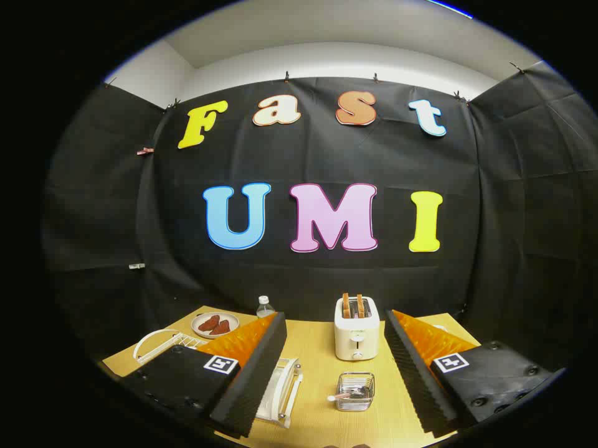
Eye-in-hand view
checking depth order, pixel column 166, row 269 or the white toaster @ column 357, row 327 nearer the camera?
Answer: the white toaster @ column 357, row 327
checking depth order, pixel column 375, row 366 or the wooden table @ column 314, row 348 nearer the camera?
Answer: pixel column 375, row 366
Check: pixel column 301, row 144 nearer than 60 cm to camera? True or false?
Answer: false
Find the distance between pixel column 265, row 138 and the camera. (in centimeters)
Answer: approx. 82.2 cm
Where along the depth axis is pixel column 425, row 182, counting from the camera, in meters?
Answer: approx. 0.748 m
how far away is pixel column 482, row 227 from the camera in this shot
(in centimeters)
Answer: approx. 70.2 cm
